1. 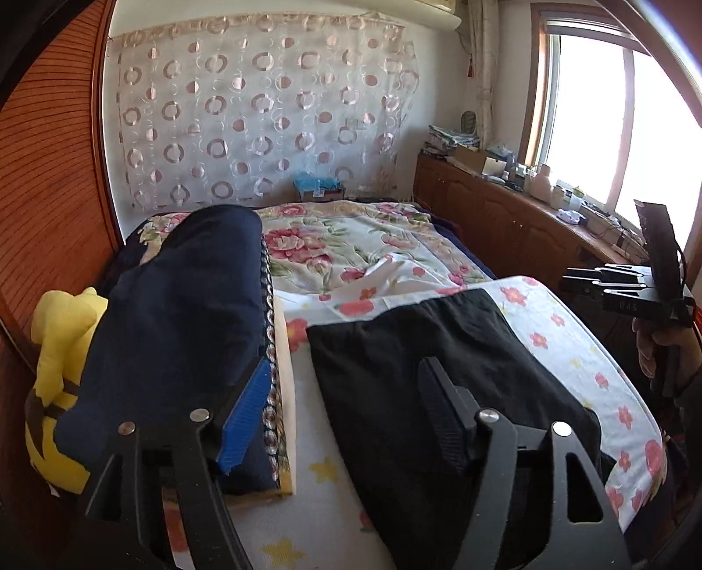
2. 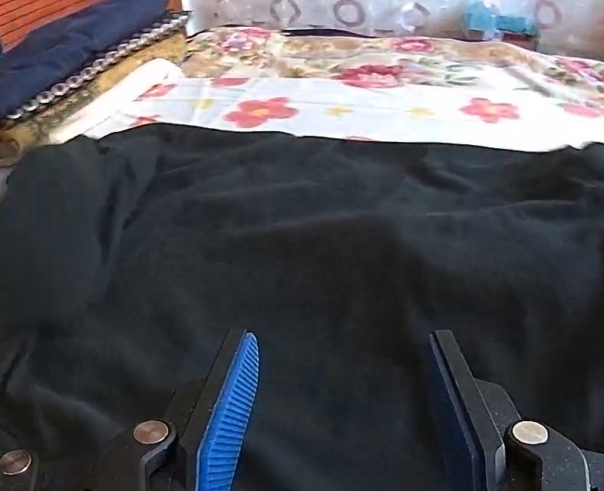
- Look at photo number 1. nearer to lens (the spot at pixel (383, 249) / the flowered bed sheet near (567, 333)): flowered bed sheet near (567, 333)
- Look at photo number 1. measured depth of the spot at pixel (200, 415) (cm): 7
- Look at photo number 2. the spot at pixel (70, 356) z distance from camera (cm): 18
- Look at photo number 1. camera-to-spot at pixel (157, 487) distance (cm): 5
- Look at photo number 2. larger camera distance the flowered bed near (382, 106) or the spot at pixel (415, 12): spot at pixel (415, 12)
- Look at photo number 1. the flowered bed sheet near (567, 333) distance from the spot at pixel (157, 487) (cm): 46
